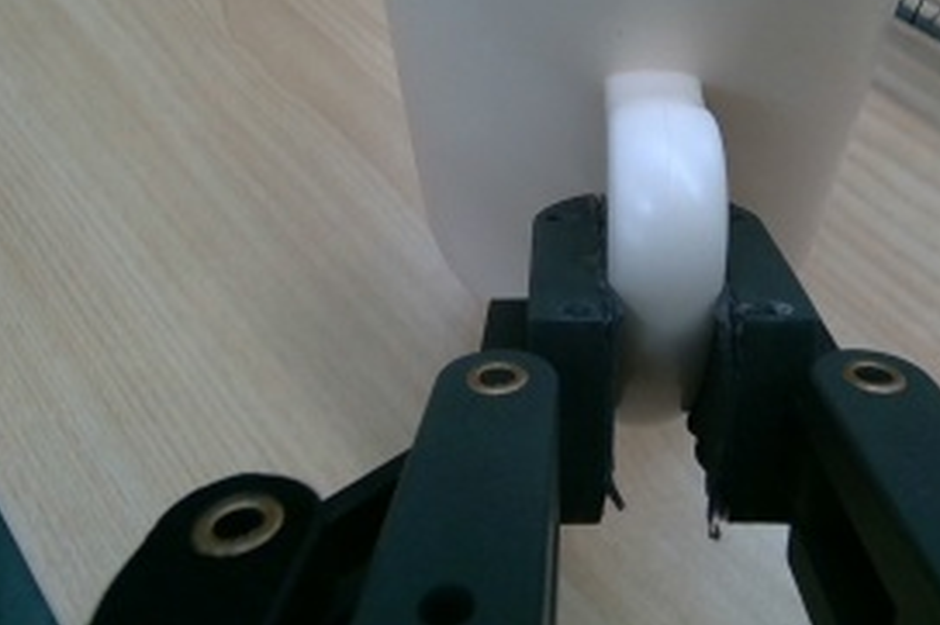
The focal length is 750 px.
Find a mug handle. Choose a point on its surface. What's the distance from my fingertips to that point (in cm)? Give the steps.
Where the fingertips would meet: pixel (638, 257), depth ≈ 11.2 cm
Mug handle: pixel (665, 139), depth ≈ 7.9 cm
Ahead = object depth - fingertip depth = 7.9 - 11.2 = -3.3 cm
Right of the fingertips ≈ 0.0 cm
Down from the fingertips ≈ -1.4 cm
Distance = √(ahead² + right² + down²) = √((-3.3)² + 0.0² + (-1.4)²) = 3.6 cm
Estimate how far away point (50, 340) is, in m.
0.190
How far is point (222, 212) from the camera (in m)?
0.211
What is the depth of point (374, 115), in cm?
23.1
